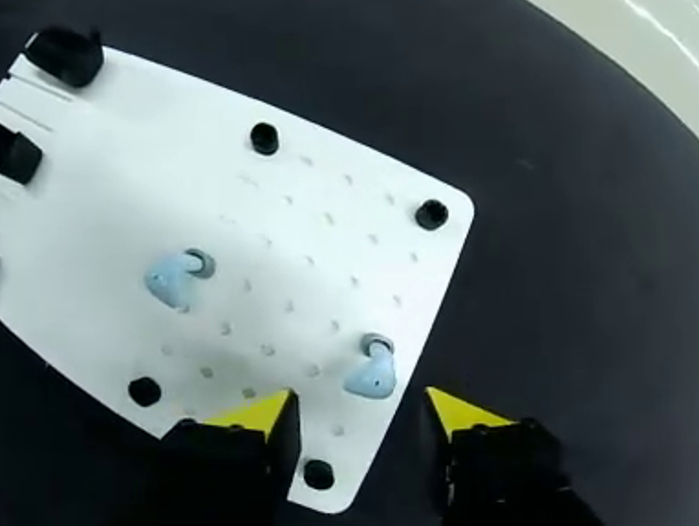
camera depth of the board at pixel [304, 195] ... 0.167 m
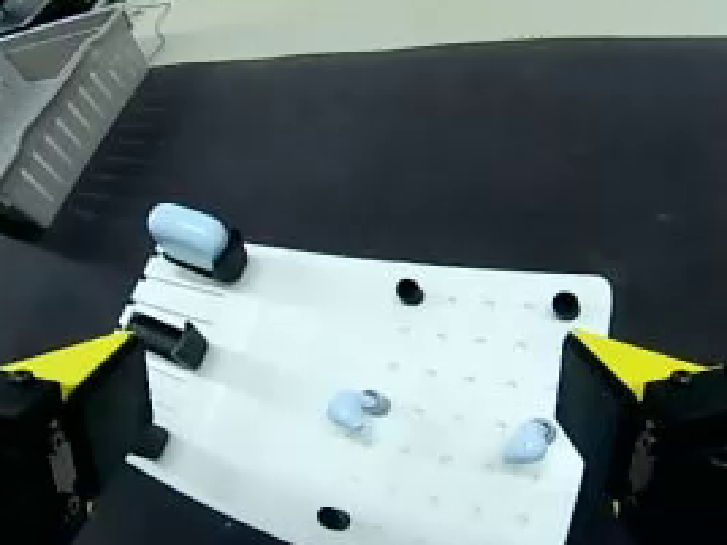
camera depth of the case at pixel [191, 234] ... 0.321 m
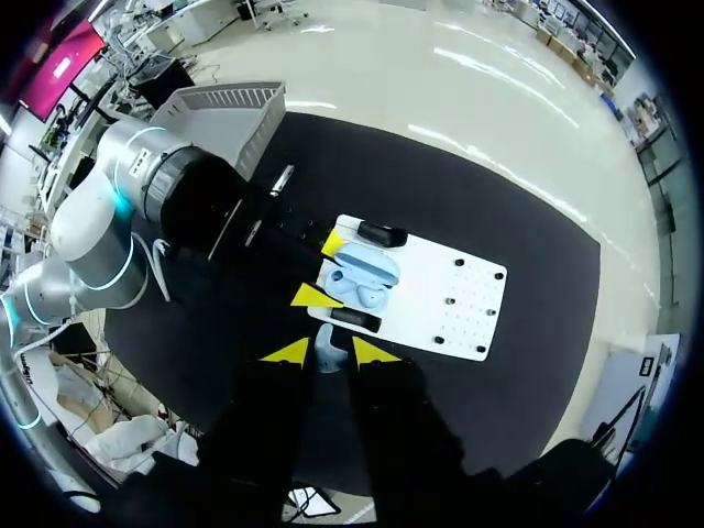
camera depth of the open case at pixel [363, 281] ... 0.162 m
